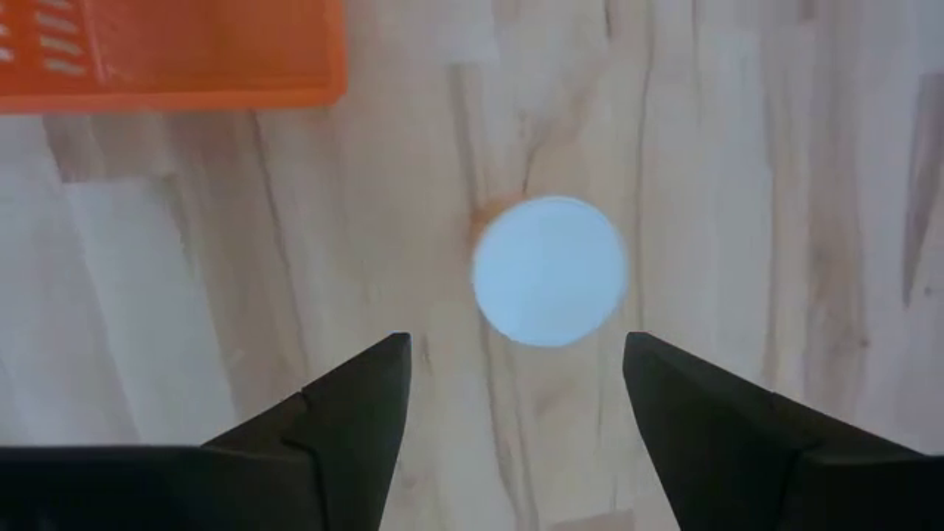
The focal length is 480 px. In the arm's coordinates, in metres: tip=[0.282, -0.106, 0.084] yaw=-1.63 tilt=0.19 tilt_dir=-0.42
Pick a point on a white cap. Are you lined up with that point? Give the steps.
White cap: pixel (549, 260)
Going straight down, the gripper lands at: (503, 314)
Error right in the image: about 0.012 m
Error up in the image: about 0.016 m
Image right, in the arm's axes = (cos(yaw), sin(yaw)) = (cos(-1.63), sin(-1.63)) = (-0.059, -0.998)
Image up, in the arm's axes = (-sin(yaw), cos(yaw)) = (0.998, -0.059)
Move = error right * image right + error up * image up = 0.012 * (-0.059, -0.998) + 0.016 * (0.998, -0.059) = (0.015, -0.013) m
New position = tip + move = (0.282, -0.106) + (0.015, -0.013) = (0.297, -0.119) m
Distance to move = sqrt(0.015^2 + (-0.013)^2) = 0.01985 m
Lined up (within 0.02 m)? 0.01985 < 0.02, so yes
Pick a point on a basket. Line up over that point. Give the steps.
Basket: pixel (96, 53)
Going straight down, the gripper lands at: (503, 314)
Error right in the image: about -0.144 m
Error up in the image: about 0.083 m
Image right, in the arm's axes = (cos(yaw), sin(yaw)) = (cos(-1.63), sin(-1.63)) = (-0.059, -0.998)
Image up, in the arm's axes = (-sin(yaw), cos(yaw)) = (0.998, -0.059)
Move = error right * image right + error up * image up = -0.144 * (-0.059, -0.998) + 0.083 * (0.998, -0.059) = (0.091, 0.139) m
New position = tip + move = (0.282, -0.106) + (0.091, 0.139) = (0.373, 0.033) m
Distance to move = sqrt(0.091^2 + 0.139^2) = 0.166 m
Lined up before the move (within 0.02 m)? 0.166 >= 0.02, so no
